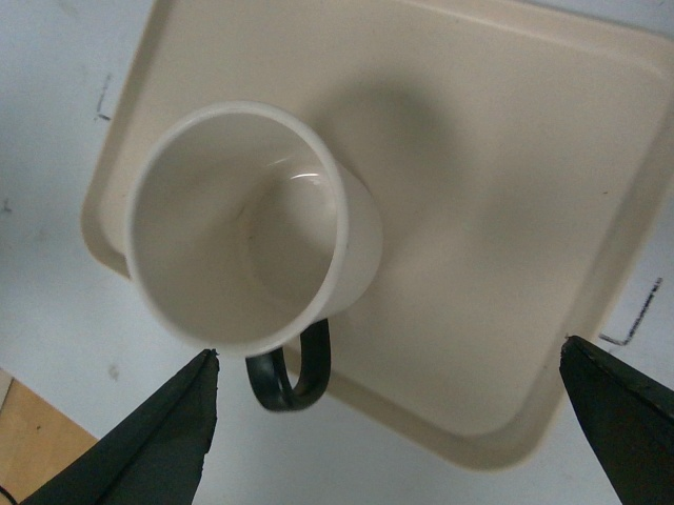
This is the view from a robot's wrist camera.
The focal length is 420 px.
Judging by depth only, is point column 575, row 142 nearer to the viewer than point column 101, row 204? Yep.
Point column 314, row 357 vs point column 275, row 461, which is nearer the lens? Point column 314, row 357.
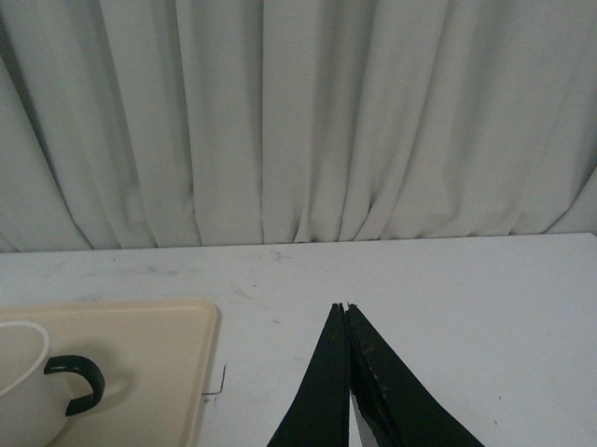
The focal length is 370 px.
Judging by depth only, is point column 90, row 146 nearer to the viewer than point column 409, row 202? Yep.
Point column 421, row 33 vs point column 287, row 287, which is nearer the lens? Point column 421, row 33.
